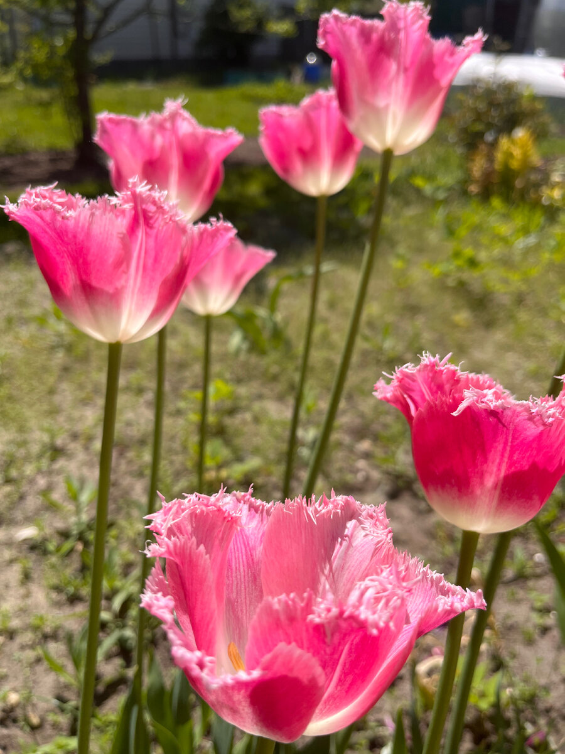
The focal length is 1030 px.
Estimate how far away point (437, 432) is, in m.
0.433
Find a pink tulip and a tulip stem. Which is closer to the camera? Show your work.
Pink tulip: at (289, 607), depth ≈ 36.6 cm
Tulip stem: at (148, 512), depth ≈ 60.3 cm
Depths: 36.6 < 60.3
Answer: pink tulip
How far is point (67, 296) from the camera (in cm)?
46.4
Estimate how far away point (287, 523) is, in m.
0.403
